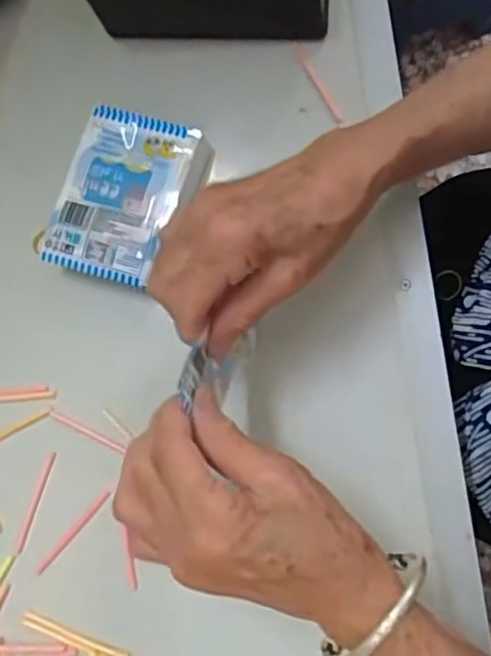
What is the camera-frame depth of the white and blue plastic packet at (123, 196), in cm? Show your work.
Edge pixels: (162, 119), (91, 276)
Actual size across the line of sight ~ 11.1 cm
Size in pixels = sqrt((162 - 91)**2 + (276 - 119)**2) = 172 px
Focal length ~ 630 px
Distance = focal length * actual size / size in pixels = 630 * 11.1 / 172 = 40.7 cm
